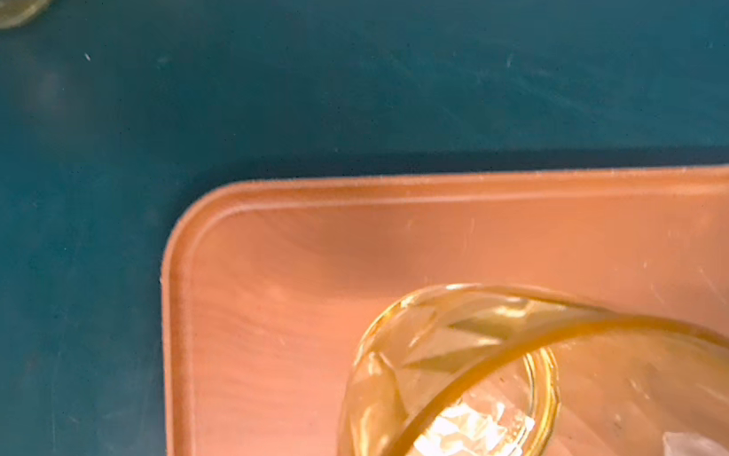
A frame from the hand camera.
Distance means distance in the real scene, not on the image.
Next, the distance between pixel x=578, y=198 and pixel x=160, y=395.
around 19.8 cm

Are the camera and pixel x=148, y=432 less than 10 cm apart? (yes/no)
no

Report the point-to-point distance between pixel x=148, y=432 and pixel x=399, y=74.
around 17.4 cm

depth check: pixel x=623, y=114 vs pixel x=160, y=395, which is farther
pixel x=623, y=114

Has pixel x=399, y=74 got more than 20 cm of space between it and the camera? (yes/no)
yes

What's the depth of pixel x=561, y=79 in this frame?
around 27.4 cm

